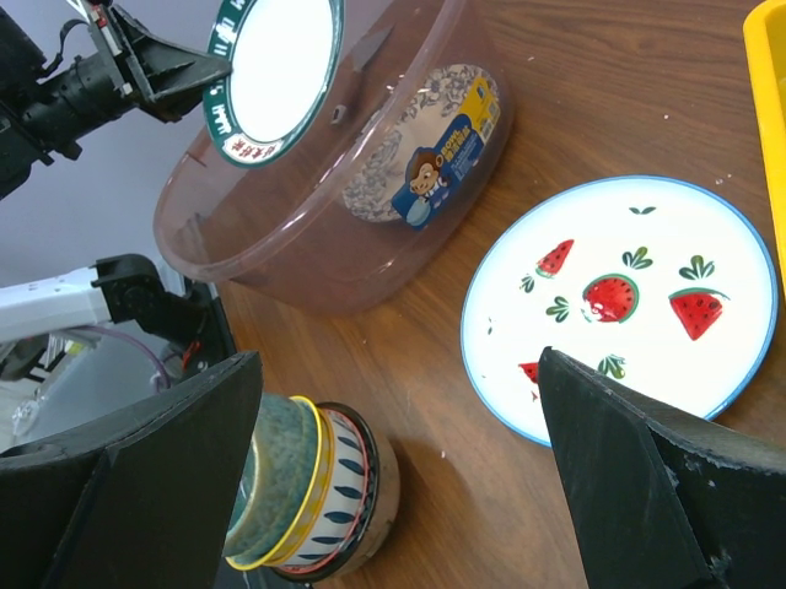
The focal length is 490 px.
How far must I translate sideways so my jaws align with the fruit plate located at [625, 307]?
15.3 centimetres right
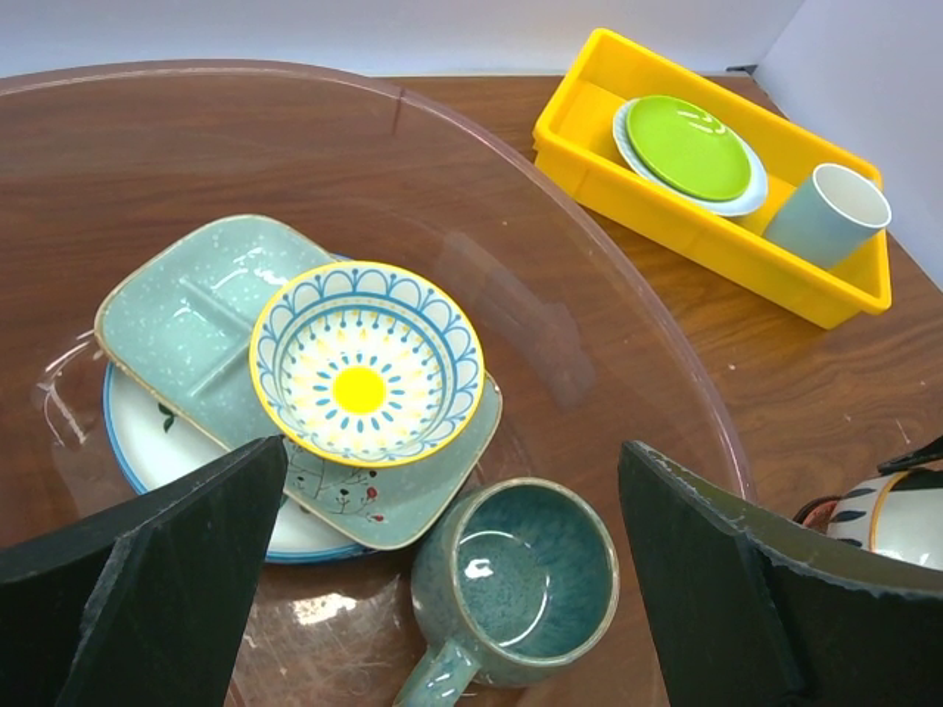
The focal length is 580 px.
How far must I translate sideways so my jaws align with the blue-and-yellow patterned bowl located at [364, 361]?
6.1 centimetres left
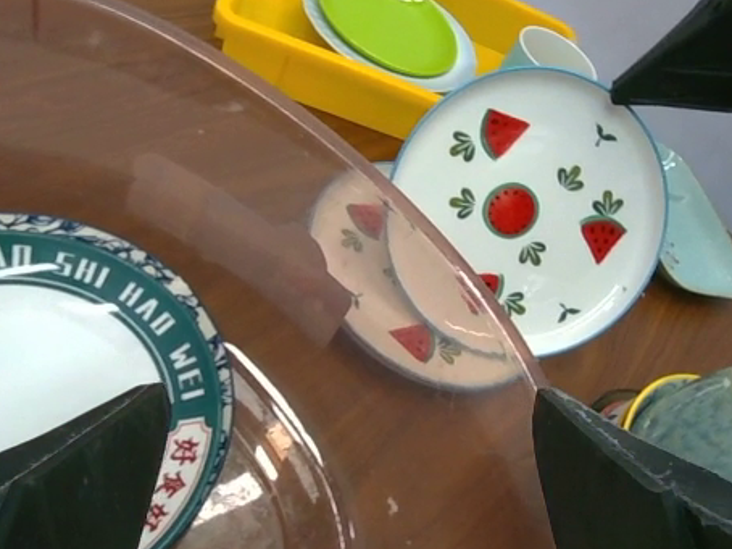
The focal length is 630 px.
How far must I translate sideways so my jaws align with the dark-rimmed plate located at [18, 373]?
16.9 centimetres left
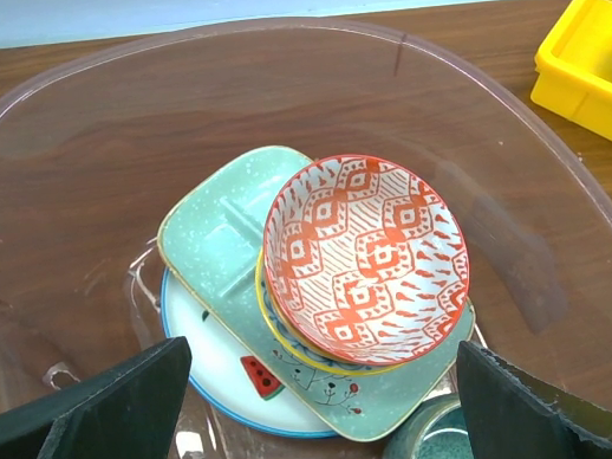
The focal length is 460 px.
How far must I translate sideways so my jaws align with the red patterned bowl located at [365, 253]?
2.1 centimetres right
